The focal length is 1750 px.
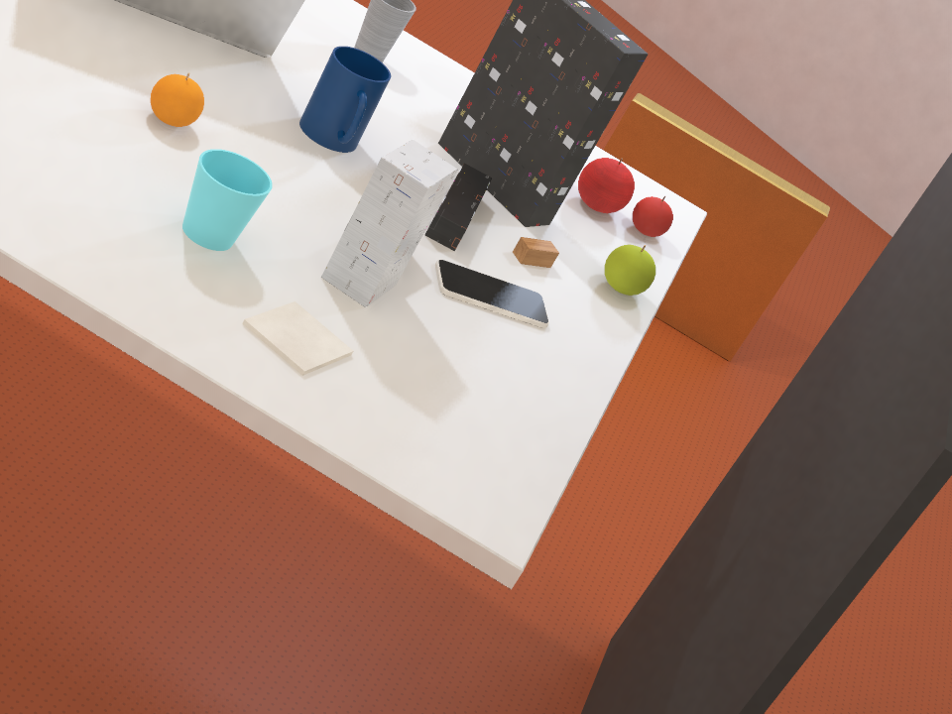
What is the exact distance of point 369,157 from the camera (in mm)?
2389

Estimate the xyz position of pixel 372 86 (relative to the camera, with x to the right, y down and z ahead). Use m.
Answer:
(-0.137, -0.356, 2.309)

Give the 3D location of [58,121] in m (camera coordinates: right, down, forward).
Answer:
(-0.498, -0.281, 2.088)

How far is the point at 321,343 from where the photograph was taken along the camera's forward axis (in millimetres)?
1955

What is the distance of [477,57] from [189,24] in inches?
106.55

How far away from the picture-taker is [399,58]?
8.872ft

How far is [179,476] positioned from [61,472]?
0.214 m

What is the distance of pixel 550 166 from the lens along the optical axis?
7.858 feet

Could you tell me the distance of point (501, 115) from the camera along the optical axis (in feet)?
8.009

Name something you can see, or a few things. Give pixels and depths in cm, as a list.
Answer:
- tile (297, 337): 194.3 cm
- box (458, 207): 230.6 cm

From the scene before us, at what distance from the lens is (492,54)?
243.9cm

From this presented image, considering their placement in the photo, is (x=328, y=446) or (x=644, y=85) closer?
(x=328, y=446)

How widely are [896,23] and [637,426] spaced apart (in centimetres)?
215.7

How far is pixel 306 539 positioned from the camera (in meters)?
3.000

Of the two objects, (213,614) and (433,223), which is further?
(213,614)

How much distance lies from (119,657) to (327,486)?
0.652 meters

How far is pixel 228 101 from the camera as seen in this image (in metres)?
2.329

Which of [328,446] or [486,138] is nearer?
[328,446]
